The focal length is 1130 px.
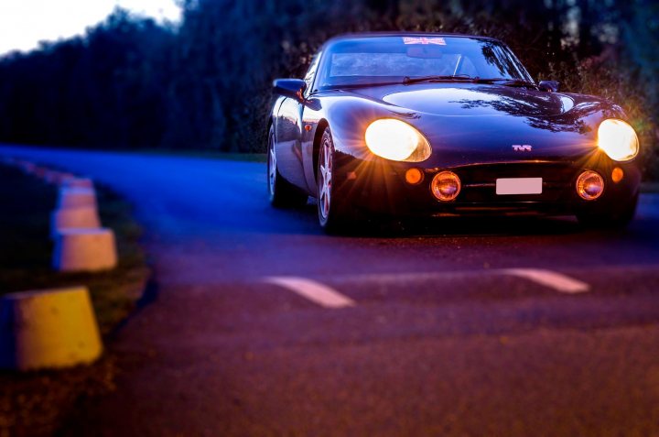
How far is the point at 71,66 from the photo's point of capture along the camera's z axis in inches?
127

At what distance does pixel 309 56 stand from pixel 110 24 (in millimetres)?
534

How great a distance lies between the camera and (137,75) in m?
2.87

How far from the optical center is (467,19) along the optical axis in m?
2.27

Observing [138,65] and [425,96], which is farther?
[138,65]

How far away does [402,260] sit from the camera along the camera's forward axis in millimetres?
2350

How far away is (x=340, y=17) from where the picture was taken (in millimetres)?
2389

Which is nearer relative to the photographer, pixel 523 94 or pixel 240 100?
pixel 523 94

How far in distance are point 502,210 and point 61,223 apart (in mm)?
5272

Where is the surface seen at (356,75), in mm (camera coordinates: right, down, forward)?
(56, -294, 2318)

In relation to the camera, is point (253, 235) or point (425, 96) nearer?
point (425, 96)

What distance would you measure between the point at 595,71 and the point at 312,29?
26.8 inches

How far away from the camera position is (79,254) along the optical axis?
12836 mm

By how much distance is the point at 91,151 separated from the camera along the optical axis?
9.22 ft

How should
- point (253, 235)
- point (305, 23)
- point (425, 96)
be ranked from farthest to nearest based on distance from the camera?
point (253, 235) > point (305, 23) > point (425, 96)

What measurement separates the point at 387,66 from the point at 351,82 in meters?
0.09

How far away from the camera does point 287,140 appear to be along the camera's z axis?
7.58 feet

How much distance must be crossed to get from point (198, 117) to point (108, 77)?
55 centimetres

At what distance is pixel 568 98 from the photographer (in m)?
2.04

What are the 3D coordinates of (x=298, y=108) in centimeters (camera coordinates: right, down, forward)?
(-6, -23, 235)

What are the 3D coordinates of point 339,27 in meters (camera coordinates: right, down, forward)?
(0.02, -0.41, 2.41)

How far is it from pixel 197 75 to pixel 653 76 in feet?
4.09

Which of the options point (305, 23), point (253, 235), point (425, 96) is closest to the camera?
point (425, 96)
